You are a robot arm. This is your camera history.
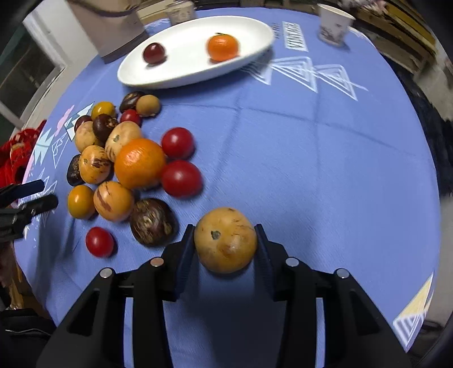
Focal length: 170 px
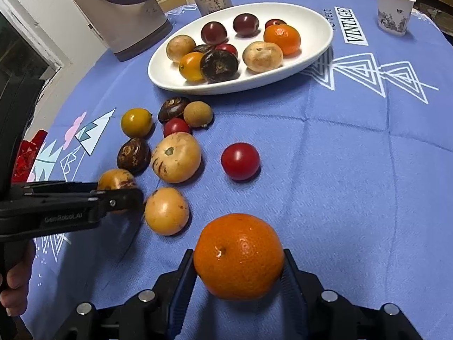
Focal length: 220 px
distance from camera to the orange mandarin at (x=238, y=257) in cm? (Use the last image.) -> 9 cm
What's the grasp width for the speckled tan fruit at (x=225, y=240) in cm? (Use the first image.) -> 4 cm
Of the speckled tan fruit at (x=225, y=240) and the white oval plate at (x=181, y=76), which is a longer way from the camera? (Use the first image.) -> The white oval plate
